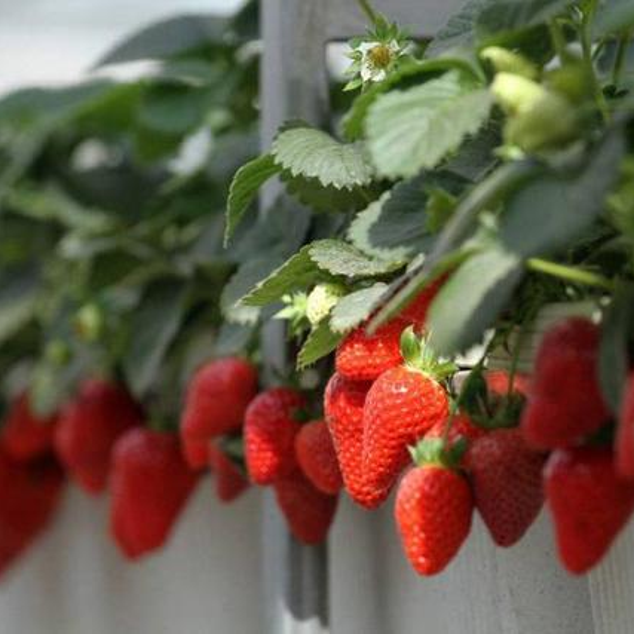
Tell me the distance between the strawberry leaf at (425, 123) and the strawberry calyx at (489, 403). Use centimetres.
11.5

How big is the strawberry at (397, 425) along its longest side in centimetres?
4.5

